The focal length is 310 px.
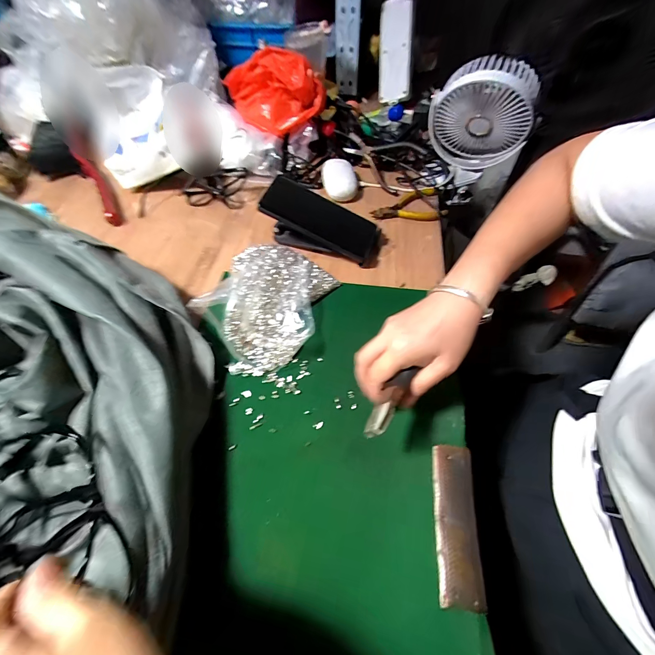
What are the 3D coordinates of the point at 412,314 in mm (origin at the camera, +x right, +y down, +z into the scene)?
(75, -12, 272)

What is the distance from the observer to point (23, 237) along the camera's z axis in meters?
0.317

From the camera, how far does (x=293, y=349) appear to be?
1.171ft

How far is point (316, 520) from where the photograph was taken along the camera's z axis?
27.2cm

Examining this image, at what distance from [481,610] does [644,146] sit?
36.6 centimetres

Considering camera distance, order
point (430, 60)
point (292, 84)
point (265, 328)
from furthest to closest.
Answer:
1. point (430, 60)
2. point (292, 84)
3. point (265, 328)

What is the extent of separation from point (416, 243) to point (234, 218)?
29.7 cm

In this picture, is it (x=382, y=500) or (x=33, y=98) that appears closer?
(x=382, y=500)

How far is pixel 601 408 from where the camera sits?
0.236 metres

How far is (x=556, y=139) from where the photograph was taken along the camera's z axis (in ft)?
2.726

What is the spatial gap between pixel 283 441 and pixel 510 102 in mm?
560

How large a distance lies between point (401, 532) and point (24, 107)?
3.368ft

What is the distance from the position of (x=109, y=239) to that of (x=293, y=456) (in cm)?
44.9

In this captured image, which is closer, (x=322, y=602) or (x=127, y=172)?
(x=322, y=602)

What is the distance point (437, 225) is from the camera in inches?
19.18

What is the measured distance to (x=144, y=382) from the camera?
0.268m

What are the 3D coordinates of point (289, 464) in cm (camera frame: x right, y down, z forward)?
(-3.6, 13.2, 29.4)

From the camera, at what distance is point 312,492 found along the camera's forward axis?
0.284 meters

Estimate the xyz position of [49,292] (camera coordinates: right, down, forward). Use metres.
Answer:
(-0.263, -0.034, 0.290)

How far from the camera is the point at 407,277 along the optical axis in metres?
0.423

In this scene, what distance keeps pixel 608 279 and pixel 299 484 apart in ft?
3.566

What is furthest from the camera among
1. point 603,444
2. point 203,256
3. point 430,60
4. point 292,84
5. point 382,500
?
point 430,60

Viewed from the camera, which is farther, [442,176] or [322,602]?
[442,176]
